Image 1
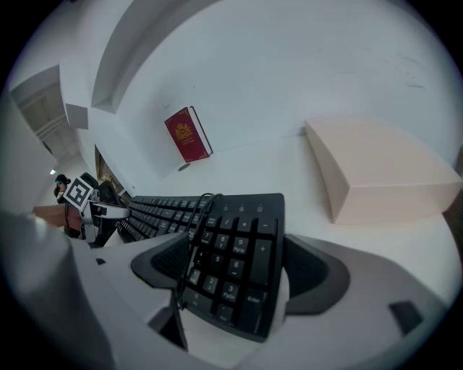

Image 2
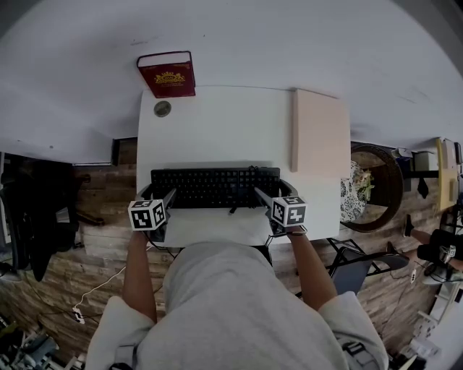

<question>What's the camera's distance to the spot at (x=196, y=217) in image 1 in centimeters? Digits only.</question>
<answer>11.6</answer>
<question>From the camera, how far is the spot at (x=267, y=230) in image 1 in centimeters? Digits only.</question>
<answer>9.3</answer>
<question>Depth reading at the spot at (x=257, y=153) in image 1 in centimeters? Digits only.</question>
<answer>32.1</answer>
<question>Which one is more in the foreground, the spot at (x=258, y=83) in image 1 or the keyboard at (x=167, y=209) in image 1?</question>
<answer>keyboard at (x=167, y=209) in image 1</answer>
